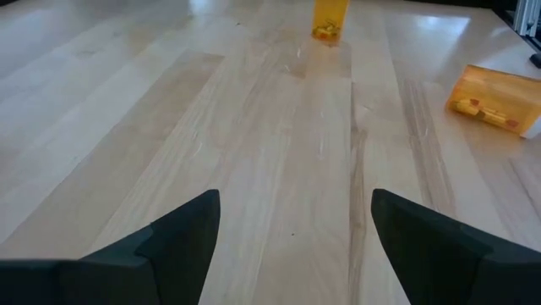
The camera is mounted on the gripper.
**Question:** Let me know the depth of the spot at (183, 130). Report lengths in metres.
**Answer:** 0.218 m.

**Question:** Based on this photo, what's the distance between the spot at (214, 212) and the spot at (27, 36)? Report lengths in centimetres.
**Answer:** 38.2 cm.

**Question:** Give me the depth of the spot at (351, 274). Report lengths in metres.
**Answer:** 0.144 m.

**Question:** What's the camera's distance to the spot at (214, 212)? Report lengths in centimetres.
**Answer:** 9.9 cm.

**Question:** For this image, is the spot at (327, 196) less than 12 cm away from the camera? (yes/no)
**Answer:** No.

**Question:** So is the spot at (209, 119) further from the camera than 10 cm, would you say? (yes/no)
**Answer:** Yes.

